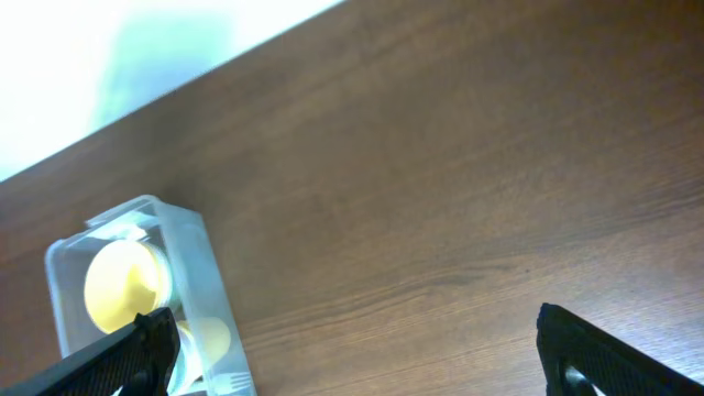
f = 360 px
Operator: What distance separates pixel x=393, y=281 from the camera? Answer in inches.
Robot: Roughly 17.1 inches.
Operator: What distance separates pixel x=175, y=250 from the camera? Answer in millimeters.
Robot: Roughly 422 millimeters.
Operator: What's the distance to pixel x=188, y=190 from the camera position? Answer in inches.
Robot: Roughly 21.0 inches.
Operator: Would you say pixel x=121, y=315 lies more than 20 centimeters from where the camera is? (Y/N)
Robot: Y.
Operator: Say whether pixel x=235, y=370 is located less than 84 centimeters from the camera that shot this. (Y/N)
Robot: Y.
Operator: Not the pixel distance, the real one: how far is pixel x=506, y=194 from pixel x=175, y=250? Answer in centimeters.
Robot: Roughly 39.5 centimeters.
